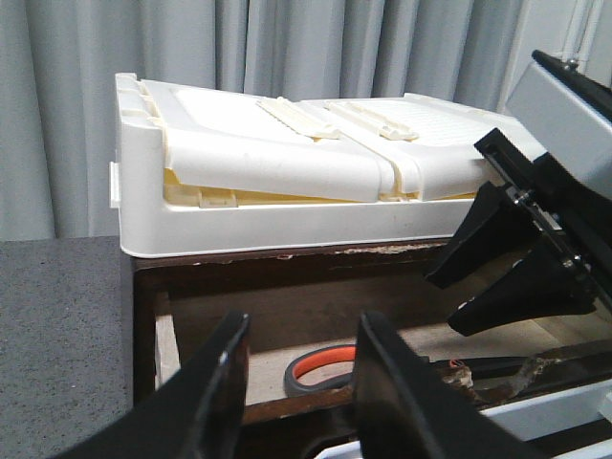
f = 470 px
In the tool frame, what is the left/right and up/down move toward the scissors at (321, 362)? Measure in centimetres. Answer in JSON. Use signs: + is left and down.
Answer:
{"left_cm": -1.3, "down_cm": 12.9}
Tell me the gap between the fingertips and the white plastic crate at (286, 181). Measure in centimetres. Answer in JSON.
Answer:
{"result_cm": 16.4}
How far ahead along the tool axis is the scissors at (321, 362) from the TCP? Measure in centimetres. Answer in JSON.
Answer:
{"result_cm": 15.6}
